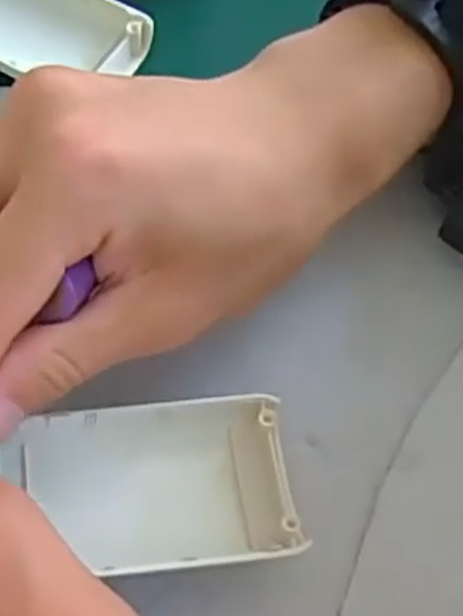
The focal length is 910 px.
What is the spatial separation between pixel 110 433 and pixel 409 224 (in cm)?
11.9

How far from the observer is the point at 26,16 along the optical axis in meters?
0.315

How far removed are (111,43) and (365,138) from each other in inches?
4.48

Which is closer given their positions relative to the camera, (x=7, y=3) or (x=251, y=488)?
(x=251, y=488)

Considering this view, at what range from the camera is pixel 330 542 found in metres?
0.240

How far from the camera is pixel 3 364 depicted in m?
0.203

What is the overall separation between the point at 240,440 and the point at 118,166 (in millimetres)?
87

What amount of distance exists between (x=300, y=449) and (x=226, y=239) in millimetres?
73

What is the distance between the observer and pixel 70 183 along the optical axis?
0.187 m

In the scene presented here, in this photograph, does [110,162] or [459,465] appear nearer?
[110,162]

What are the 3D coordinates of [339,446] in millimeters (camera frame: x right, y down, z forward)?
(29, 38, 253)

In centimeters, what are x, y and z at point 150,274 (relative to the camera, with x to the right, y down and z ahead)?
(-1.9, -0.8, 20.9)

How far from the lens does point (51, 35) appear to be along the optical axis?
31.4 cm

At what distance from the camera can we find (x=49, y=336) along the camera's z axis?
207 millimetres

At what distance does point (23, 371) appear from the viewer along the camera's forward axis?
206 mm

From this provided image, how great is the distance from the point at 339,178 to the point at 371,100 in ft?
0.077

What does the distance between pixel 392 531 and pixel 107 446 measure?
77 millimetres

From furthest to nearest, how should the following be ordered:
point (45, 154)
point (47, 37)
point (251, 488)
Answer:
point (47, 37), point (251, 488), point (45, 154)

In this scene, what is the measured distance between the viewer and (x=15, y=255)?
0.189 metres

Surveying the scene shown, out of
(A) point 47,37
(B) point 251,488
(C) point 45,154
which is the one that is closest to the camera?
(C) point 45,154

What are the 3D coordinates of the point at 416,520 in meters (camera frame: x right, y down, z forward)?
(0.047, 0.055, 0.242)

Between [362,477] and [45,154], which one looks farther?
[362,477]

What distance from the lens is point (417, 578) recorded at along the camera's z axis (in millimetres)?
235
